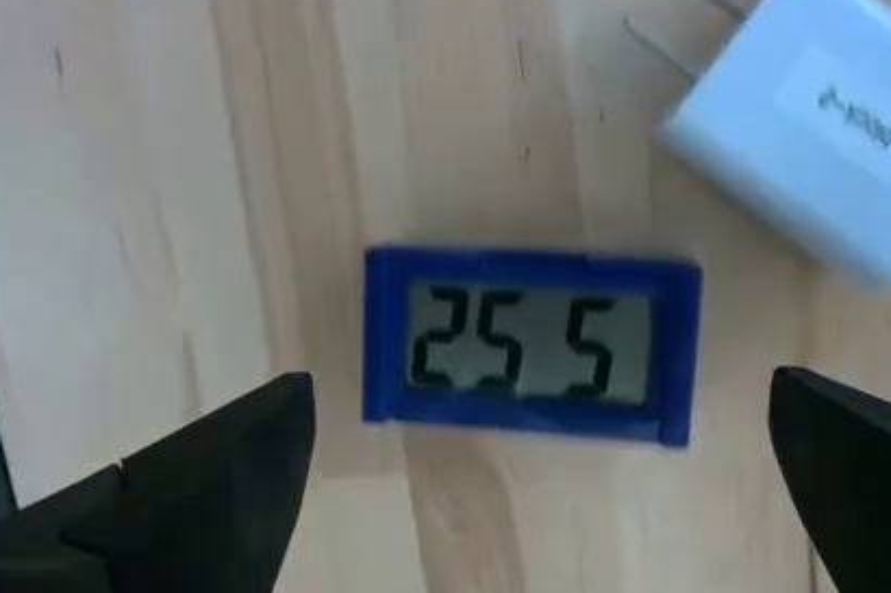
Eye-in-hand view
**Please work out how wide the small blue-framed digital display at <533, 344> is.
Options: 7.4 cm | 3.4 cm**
3.4 cm

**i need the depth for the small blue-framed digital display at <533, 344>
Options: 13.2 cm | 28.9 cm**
13.2 cm

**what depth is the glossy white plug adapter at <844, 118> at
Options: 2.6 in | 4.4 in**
4.4 in

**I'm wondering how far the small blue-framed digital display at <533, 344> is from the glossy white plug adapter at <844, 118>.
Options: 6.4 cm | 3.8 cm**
6.4 cm

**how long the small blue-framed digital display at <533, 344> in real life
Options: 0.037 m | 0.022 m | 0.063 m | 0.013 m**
0.063 m

